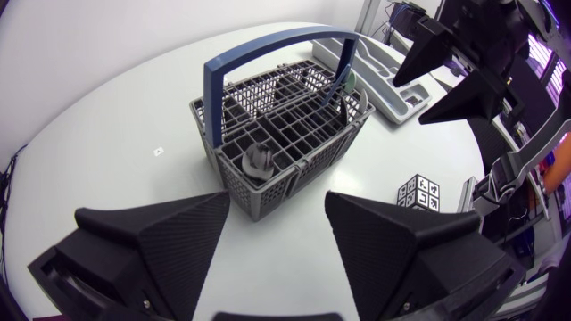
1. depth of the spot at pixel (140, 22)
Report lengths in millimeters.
407
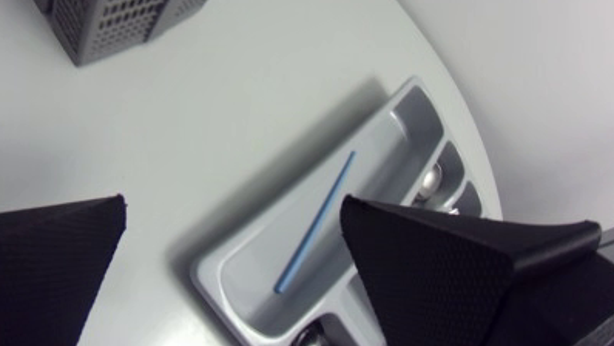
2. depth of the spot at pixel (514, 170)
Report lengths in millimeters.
754
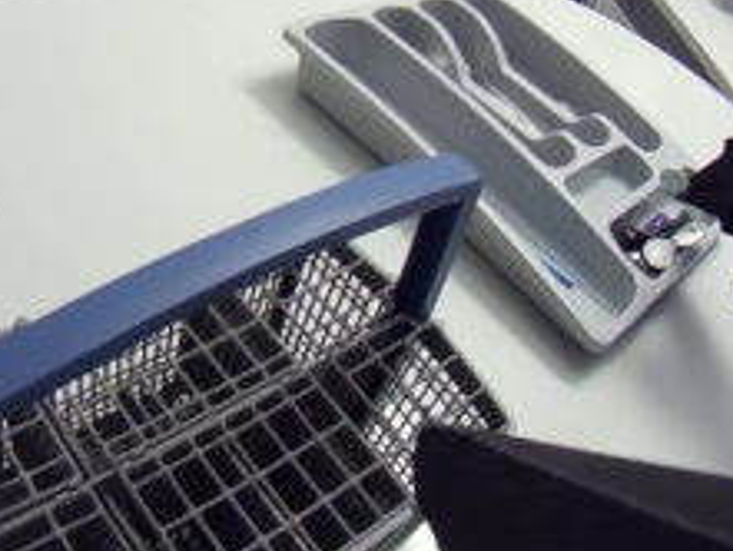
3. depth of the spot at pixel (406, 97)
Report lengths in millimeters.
642
